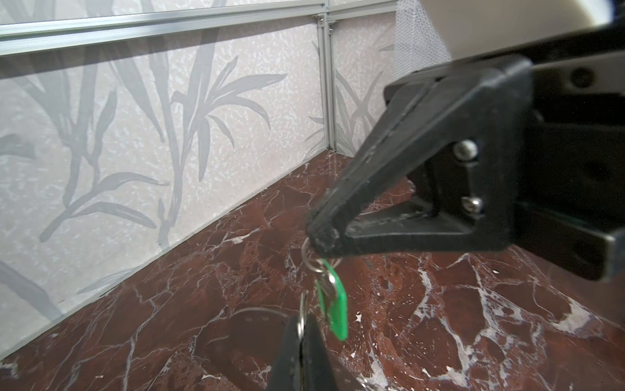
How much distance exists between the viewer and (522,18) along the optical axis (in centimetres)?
8.3

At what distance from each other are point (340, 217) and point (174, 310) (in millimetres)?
432

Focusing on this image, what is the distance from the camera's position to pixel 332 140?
2.821ft

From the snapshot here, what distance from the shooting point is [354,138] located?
0.812 m

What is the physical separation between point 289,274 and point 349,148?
0.536 m

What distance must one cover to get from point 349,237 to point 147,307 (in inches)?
18.43

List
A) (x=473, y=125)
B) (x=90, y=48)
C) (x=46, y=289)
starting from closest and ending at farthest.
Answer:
(x=473, y=125)
(x=90, y=48)
(x=46, y=289)

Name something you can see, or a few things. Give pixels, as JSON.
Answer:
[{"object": "green key", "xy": [333, 309]}]

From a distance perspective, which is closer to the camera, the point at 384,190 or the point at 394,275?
the point at 384,190

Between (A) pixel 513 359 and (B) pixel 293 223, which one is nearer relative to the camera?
(A) pixel 513 359

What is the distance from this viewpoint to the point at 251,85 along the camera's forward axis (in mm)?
590

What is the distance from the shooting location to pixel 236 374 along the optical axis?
1.032 feet

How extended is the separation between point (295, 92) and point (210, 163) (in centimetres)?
32.6

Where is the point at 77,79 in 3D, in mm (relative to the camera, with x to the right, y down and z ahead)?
(-377, -174, 358)

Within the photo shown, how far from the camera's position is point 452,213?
10.3cm

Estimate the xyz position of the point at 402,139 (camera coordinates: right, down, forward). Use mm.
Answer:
(32, -19, 85)

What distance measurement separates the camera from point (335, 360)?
1.046ft

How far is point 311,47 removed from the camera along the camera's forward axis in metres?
0.692
